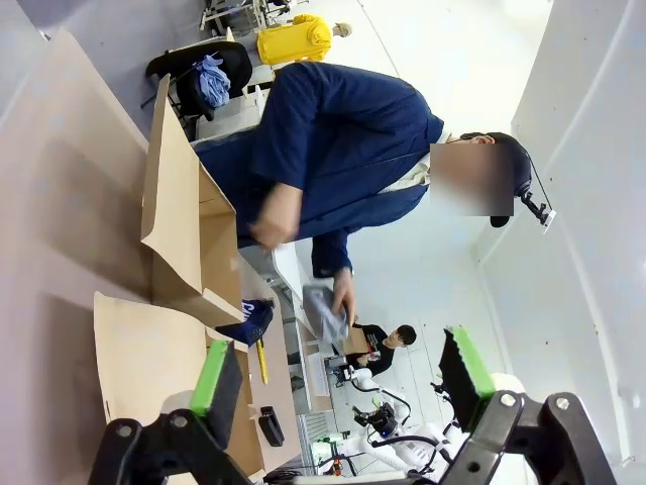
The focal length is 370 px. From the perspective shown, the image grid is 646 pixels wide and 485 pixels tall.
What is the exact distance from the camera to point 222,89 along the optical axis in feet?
7.59

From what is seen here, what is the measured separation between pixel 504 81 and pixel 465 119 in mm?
587

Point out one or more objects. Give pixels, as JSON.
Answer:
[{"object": "pouch", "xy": [246, 321]}]

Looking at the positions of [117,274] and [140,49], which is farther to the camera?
[140,49]

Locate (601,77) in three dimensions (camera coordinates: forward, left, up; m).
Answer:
(1.770, -1.893, 1.159)

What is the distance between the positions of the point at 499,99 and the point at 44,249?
12.644 ft

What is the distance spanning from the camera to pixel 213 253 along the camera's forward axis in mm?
682

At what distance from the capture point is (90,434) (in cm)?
29.3

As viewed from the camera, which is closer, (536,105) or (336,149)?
(336,149)

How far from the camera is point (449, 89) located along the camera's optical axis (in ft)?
10.57

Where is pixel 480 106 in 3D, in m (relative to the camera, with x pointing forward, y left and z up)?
(3.286, -1.603, 1.430)

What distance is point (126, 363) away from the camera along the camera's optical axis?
0.31m

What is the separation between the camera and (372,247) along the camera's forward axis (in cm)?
410.3

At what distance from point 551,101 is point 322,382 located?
9.689ft

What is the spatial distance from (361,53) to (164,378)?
11.394 ft

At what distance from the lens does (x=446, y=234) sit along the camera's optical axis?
3.90 meters

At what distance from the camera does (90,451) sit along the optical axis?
28.2 centimetres

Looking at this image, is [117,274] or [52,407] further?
[117,274]
